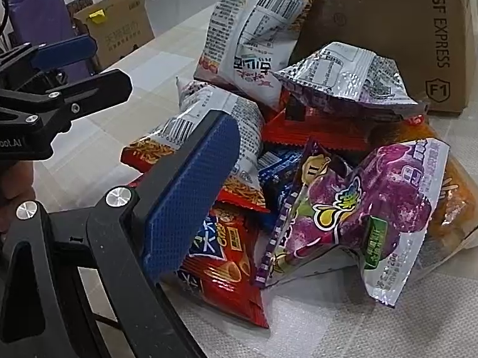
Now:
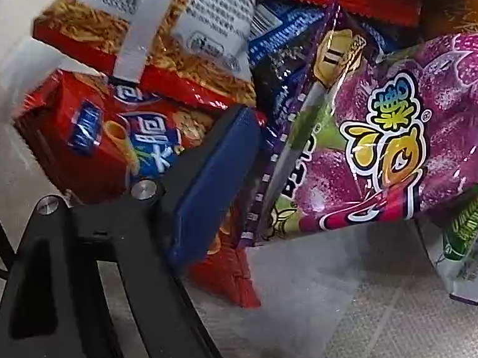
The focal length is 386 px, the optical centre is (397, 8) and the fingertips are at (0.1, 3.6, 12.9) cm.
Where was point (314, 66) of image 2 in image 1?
[301, 176]
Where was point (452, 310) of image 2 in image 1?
[402, 326]
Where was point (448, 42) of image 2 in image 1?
[376, 152]
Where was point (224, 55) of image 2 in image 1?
[240, 171]
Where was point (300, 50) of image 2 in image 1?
[292, 171]
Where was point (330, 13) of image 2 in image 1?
[309, 146]
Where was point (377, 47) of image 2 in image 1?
[345, 166]
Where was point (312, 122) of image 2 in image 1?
[297, 207]
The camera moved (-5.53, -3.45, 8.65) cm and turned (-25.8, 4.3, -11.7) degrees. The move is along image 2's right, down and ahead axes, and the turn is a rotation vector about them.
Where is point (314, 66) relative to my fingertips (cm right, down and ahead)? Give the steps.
In image 1: (301, 176)
Lens distortion: too large to triangulate
Estimated depth ~ 14.1 cm
Right of the camera = (x - centre x) * depth / focal length = (314 - 397) * 14.1 / 386 = -3.0 cm
Down from the camera = (y - centre y) * depth / focal length = (66 - 8) * 14.1 / 386 = 2.1 cm
From the fingertips = (right, down, depth) - fingertips = (-3.0, 2.1, 14.1) - (0.1, 3.6, 12.9) = (-3.1, -1.5, 1.2) cm
Between the fingers? no
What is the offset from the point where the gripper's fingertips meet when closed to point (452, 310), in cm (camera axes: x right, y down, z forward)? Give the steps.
In image 1: (402, 326)
Lens distortion: too large to triangulate
Estimated depth ~ 11.0 cm
Right of the camera ~ 2.0 cm
Down from the camera ~ 11.2 cm
From the fingertips = (right, down, depth) - fingertips = (2.0, 11.2, 11.0) - (0.1, 3.6, 12.9) = (1.9, 7.6, -1.9) cm
Between the fingers? no
